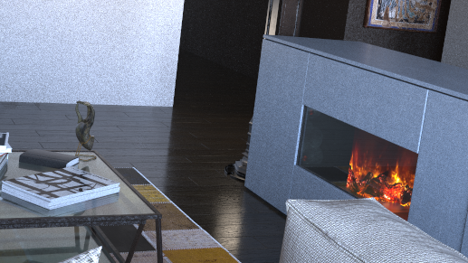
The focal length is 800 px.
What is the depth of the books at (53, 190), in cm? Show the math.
Edge pixels: (3, 198), (114, 181)
Real span ≈ 36.3 cm
Span in the image = √((114 - 3)² + (198 - 181)²) = 112 px
Depth = focal length × real span / span in the image = 800 × 36.3 / 112 = 259.3 cm
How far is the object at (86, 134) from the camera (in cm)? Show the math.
Edge pixels: (85, 101), (85, 161)
Real span ≈ 22.3 cm
Span in the image = 161 - 101 = 60 px
Depth = focal length × real span / span in the image = 800 × 22.3 / 60 = 297.3 cm
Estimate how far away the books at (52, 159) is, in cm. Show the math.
Edge pixels: (18, 158), (78, 160)
Real span ≈ 21.7 cm
Span in the image = √((78 - 18)² + (160 - 158)²) = 60 px
Depth = focal length × real span / span in the image = 800 × 21.7 / 60 = 289.3 cm
